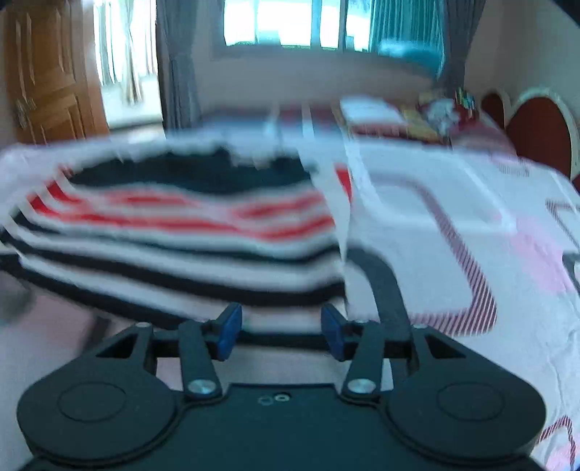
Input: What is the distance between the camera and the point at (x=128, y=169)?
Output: It's 33.4 centimeters away.
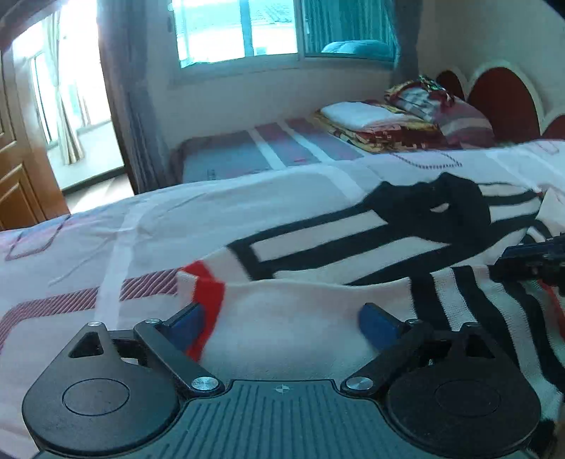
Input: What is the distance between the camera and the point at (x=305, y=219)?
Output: It's 21.7 centimeters away.
